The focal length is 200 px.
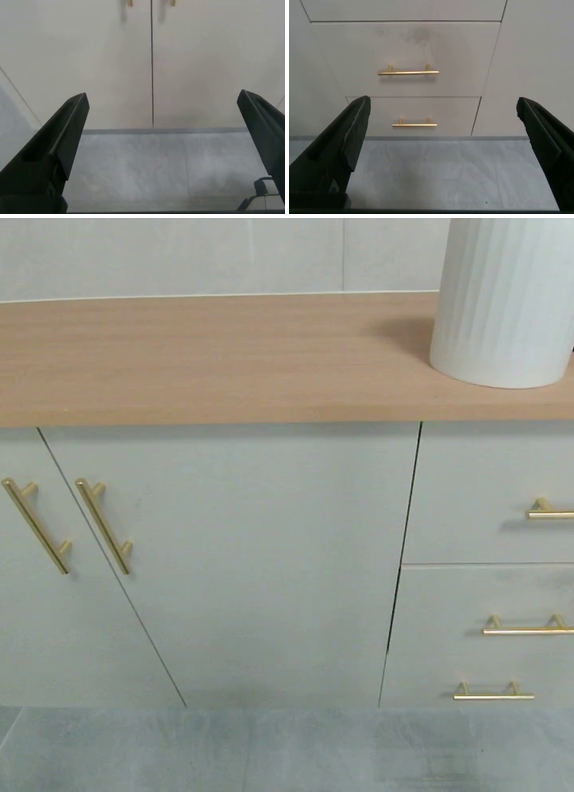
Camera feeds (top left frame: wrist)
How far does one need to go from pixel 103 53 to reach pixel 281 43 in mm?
425

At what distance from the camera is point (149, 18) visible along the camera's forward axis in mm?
422

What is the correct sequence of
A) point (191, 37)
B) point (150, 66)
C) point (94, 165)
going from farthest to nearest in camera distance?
1. point (94, 165)
2. point (150, 66)
3. point (191, 37)

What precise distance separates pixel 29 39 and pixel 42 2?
0.330ft

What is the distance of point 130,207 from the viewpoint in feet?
2.15

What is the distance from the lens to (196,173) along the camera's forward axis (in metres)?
0.72

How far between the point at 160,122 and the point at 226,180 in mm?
312

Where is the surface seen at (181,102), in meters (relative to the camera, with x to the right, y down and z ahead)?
(0.120, -0.014, 0.622)

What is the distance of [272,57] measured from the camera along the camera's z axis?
49.5cm

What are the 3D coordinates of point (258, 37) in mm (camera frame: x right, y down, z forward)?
(265, -160, 453)

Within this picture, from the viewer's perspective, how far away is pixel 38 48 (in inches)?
19.01

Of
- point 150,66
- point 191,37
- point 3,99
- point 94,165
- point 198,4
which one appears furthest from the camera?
point 94,165

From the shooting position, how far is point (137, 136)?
82.5cm

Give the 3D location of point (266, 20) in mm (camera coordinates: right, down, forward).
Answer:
(266, -186, 423)

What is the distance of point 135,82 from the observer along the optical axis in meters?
0.56

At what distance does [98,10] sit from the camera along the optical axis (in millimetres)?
411

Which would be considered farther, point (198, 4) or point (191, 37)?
point (191, 37)

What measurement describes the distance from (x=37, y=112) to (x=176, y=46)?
480 millimetres

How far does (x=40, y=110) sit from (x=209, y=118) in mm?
552

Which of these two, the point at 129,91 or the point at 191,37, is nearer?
the point at 191,37

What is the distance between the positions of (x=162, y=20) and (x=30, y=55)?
0.33m

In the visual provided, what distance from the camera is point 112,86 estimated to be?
0.57 meters

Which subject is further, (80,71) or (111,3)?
(80,71)
